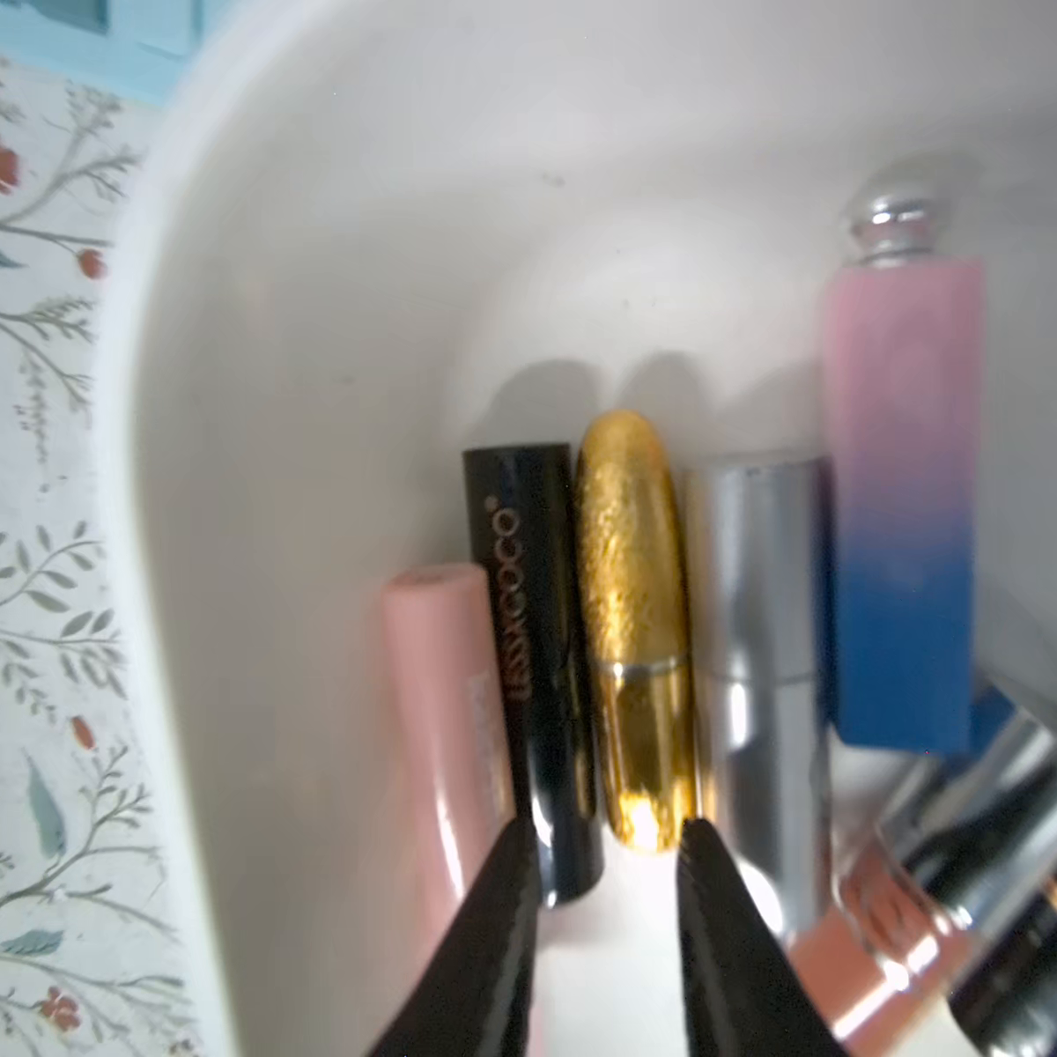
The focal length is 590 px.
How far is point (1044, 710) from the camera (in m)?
0.106
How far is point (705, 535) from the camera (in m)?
0.097
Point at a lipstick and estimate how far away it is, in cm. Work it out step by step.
Location: (626, 500)
Opposite edges: (616, 411), (656, 850)
Span in pixels = sqrt((656 - 616)^2 + (850 - 411)^2) = 441 px
Actual span ≈ 7.2 cm
Distance = focal length * actual span / span in pixels = 590 * 7.2 / 441 = 9.6 cm
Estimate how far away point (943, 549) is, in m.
0.088
